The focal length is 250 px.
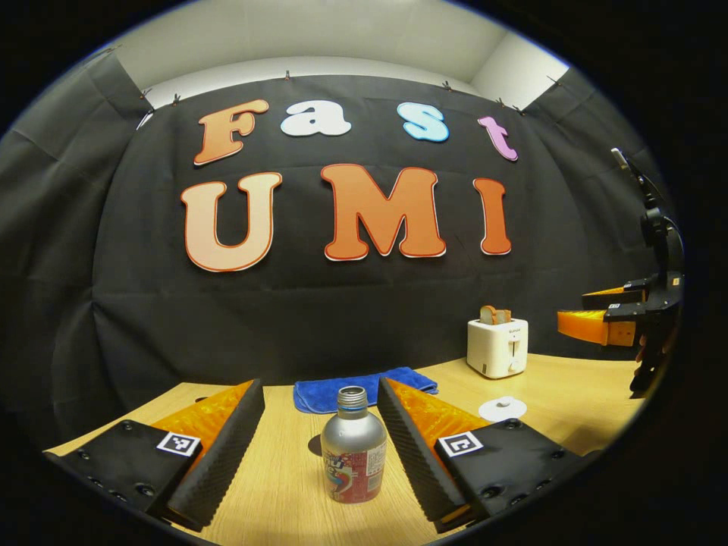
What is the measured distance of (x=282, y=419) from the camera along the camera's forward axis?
401mm

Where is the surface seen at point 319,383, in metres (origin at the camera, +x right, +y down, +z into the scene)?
(-0.108, 0.339, 0.585)

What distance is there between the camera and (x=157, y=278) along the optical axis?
50.0 centimetres

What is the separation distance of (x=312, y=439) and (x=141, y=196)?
0.903 meters

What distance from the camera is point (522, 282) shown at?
768mm

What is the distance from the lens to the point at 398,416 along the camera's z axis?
0.344 ft

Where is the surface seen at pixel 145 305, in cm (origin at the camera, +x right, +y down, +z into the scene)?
(-62.2, 11.1, 48.5)

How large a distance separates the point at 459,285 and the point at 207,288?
0.715 meters

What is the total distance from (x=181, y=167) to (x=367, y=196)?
594 mm

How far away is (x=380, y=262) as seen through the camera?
642 mm

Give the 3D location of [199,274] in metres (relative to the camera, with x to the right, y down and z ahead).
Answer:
(-0.431, 0.002, 0.532)

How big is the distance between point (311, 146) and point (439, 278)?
0.572m

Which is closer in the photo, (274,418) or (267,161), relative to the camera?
(274,418)

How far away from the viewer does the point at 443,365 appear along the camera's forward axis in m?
0.688

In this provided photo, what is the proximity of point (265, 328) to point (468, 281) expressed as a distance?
0.603 m

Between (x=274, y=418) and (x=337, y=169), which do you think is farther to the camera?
(x=337, y=169)

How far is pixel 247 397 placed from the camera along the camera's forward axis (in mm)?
110

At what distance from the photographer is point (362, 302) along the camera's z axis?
630mm

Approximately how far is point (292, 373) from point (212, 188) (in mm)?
632

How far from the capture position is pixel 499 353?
0.520 m

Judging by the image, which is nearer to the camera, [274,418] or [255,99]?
[274,418]
